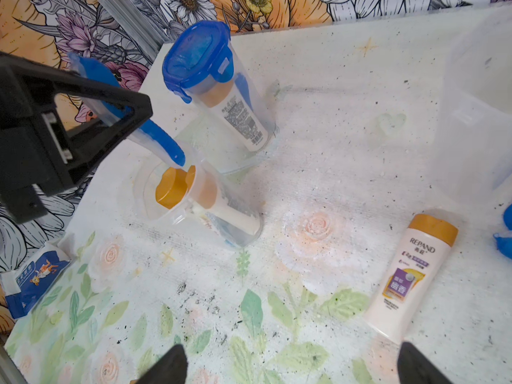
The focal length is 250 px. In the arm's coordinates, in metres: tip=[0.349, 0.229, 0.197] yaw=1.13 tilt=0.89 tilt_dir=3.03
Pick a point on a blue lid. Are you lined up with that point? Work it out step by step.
Blue lid: at (198, 57)
Going straight down, the gripper lands at: (359, 329)
Offset right in the picture ≈ -0.125 m
Offset up in the picture ≈ 0.253 m
Picture right, in the arm's axes = (cos(yaw), sin(yaw)) = (cos(1.13), sin(1.13)) = (0.427, 0.904)
Picture up, in the arm's axes = (-sin(yaw), cos(yaw)) = (-0.904, 0.427)
Move = offset right × picture right + offset up × picture up = -0.125 × (0.427, 0.904) + 0.253 × (-0.904, 0.427) = (-0.282, -0.005) m
New position = tip + move = (0.349, 0.229) + (-0.282, -0.005) = (0.067, 0.224) m
Length of the move = √((-0.282)² + (-0.005)²) = 0.282 m
Lined up (within 0.02 m)? 0.282 ≥ 0.02, so no
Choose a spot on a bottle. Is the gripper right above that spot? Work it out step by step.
Bottle: at (424, 245)
Going straight down, the gripper lands at: (359, 329)
Offset right in the picture ≈ 0.071 m
Offset up in the picture ≈ 0.072 m
Picture right, in the arm's axes = (cos(yaw), sin(yaw)) = (cos(1.13), sin(1.13)) = (0.427, 0.904)
Picture up, in the arm's axes = (-sin(yaw), cos(yaw)) = (-0.904, 0.427)
Move = offset right × picture right + offset up × picture up = 0.071 × (0.427, 0.904) + 0.072 × (-0.904, 0.427) = (-0.035, 0.095) m
New position = tip + move = (0.349, 0.229) + (-0.035, 0.095) = (0.314, 0.324) m
Length of the move = √((-0.035)² + 0.095²) = 0.101 m
Lined up (within 0.02 m)? 0.101 ≥ 0.02, so no
